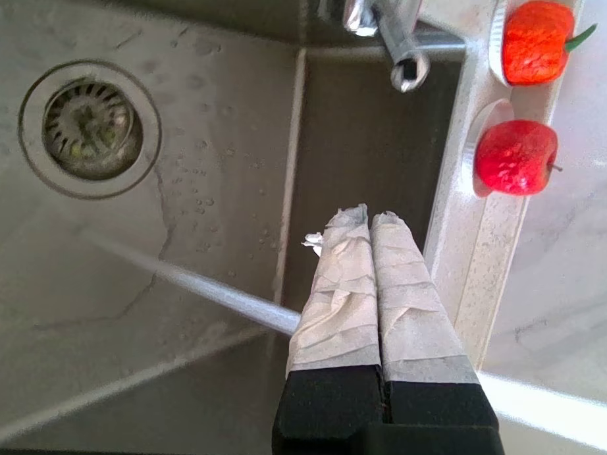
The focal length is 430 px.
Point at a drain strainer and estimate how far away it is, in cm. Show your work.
Pixel: (89, 129)
Edge pixels: (66, 64), (113, 195)
Size in pixels = √((113 − 66)² + (195 − 64)²) = 139 px
Real size ≈ 10.7 cm
Depth = focal length × real size / size in pixels = 430 × 10.7 / 139 = 33.1 cm
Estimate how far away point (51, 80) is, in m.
0.318
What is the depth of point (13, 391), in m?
0.342
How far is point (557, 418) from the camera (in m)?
0.515
